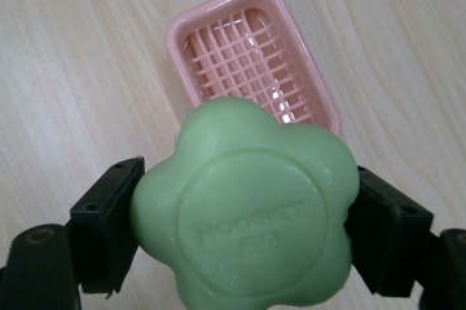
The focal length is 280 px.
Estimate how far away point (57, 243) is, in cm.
6.1
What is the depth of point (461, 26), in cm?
22.0
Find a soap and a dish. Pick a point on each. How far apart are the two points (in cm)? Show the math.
Soap: pixel (245, 213), depth ≈ 6.5 cm
Dish: pixel (244, 58), depth ≈ 19.6 cm
Difference in the image plane ≈ 8.2 cm
Depth difference = 19.6 − 6.5 = 13.1 cm
Total distance = √(difference in the image plane² + depth difference²) = √(8.2² + 13.1²) = 15.5 cm
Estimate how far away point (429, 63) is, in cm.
21.9
